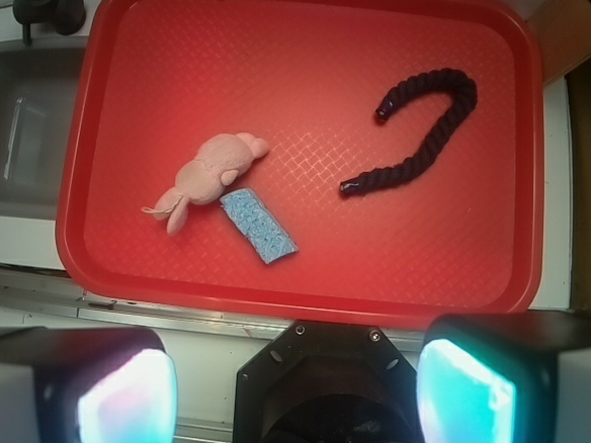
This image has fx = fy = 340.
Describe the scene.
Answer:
A red tray holds a pink plush rabbit, a blue sponge-like piece and a dark length of twisted rope. Part of a grey basin is visible at the left, and black gripper parts with brightly glowing pads are at the bottom.
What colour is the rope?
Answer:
The rope is a very dark purple or near-black.
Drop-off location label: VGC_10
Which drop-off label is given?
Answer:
VGC_10
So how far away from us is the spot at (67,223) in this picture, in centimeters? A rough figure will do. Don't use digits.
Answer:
Twenty-seven centimetres
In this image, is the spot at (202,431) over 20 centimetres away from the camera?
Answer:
Yes
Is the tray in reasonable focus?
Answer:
Yes, the tray and the things on it are reasonably clear, though the image is slightly soft.
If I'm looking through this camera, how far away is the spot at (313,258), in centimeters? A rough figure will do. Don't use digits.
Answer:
Twenty-nine centimetres
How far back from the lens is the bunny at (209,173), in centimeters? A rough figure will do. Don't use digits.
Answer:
Twenty-six centimetres
